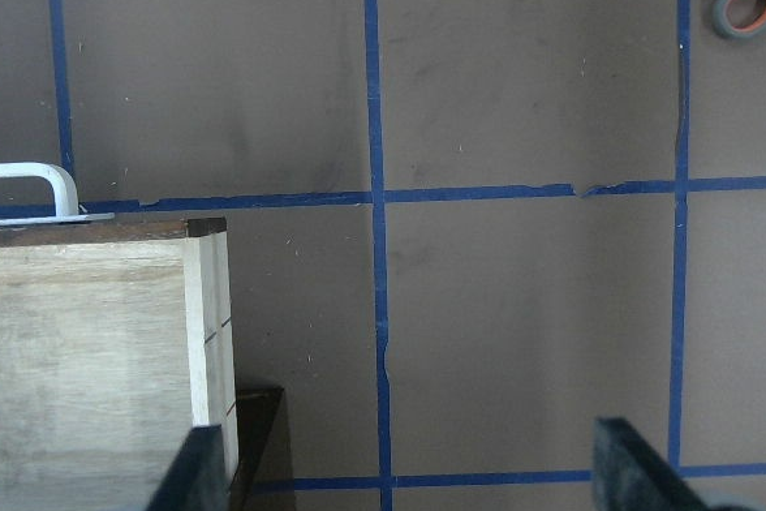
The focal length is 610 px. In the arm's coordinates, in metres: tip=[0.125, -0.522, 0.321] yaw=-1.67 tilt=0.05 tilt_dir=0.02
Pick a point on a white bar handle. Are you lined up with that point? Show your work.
White bar handle: at (63, 185)
Where the gripper would land: (381, 267)
Offset right in the picture ≈ -0.175 m
Offset up in the picture ≈ 0.069 m
Picture right, in the arm's axes = (cos(yaw), sin(yaw)) = (cos(-1.67), sin(-1.67)) = (-0.099, -0.995)
Picture up, in the arm's axes = (-sin(yaw), cos(yaw)) = (0.995, -0.099)
Move = offset right * picture right + offset up * picture up = -0.175 * (-0.099, -0.995) + 0.069 * (0.995, -0.099) = (0.086, 0.167) m
Goal = tip + move = (0.125, -0.522) + (0.086, 0.167) = (0.211, -0.355) m
Distance to move = sqrt(0.086^2 + 0.167^2) = 0.188 m
Lined up (within 0.02 m)? 0.188 >= 0.02, so no
